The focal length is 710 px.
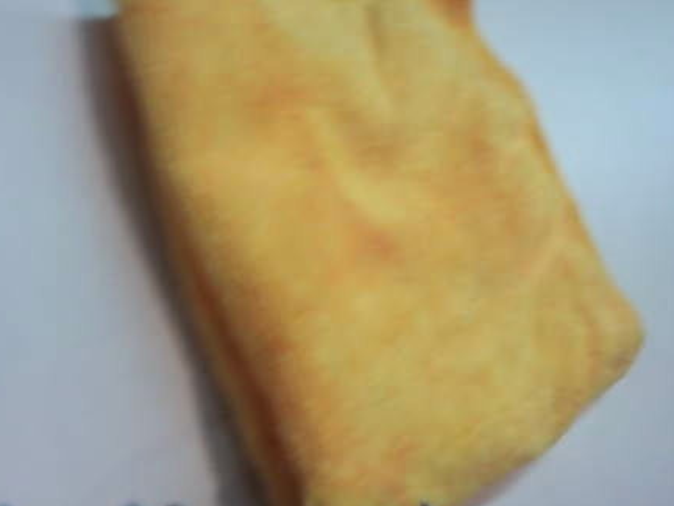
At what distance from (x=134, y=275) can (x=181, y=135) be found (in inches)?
1.40

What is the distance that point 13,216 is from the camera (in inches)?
6.32

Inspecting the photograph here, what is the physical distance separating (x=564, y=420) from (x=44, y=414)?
14.8 centimetres

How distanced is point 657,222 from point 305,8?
8.31 inches

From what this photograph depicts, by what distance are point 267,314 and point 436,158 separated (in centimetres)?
9.1

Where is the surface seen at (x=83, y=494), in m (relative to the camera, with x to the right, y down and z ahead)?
(-0.052, 0.050, 0.150)

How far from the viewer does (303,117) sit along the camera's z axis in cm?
19.2

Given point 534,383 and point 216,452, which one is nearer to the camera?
point 216,452

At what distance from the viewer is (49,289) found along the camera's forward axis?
0.16 meters

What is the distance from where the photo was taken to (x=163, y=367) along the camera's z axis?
16.8cm

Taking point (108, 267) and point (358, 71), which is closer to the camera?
point (108, 267)

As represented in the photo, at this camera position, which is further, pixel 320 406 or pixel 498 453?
pixel 498 453

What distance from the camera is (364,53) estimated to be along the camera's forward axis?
0.22m

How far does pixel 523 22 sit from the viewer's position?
321 millimetres

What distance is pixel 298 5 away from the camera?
20.7cm

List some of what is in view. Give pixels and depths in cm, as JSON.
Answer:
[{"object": "yellow rag", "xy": [364, 241], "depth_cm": 19.3}]

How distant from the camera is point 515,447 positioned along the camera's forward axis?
7.79 inches

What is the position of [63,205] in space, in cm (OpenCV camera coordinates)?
(-6.3, -1.1, 16.8)
